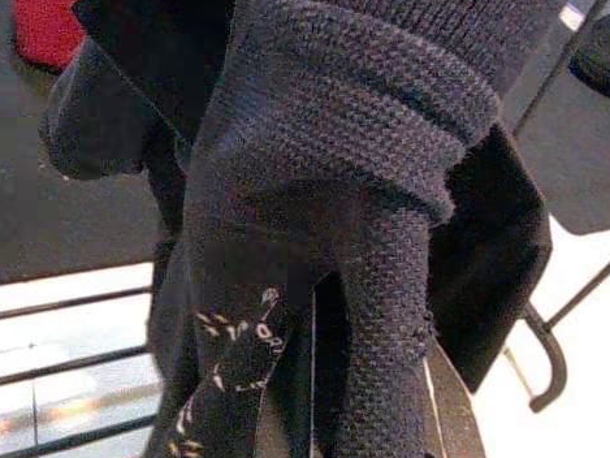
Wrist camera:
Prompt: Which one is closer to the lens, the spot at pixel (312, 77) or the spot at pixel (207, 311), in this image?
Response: The closer one is the spot at pixel (312, 77).

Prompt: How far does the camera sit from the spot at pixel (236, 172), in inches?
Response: Somewhere near 2.7 inches.

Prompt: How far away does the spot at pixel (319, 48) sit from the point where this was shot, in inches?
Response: Looks like 2.4 inches.

